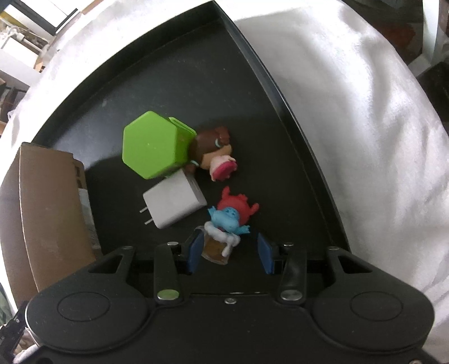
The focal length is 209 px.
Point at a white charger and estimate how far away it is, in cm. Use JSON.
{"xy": [174, 204], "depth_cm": 16.5}
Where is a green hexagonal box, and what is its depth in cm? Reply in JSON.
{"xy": [151, 146], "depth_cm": 14.1}
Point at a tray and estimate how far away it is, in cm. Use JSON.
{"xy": [182, 70], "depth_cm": 20.2}
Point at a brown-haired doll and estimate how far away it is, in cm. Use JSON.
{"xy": [212, 154], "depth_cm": 15.9}
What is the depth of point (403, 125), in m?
0.14
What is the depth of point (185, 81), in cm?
19.9
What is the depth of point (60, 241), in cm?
13.8
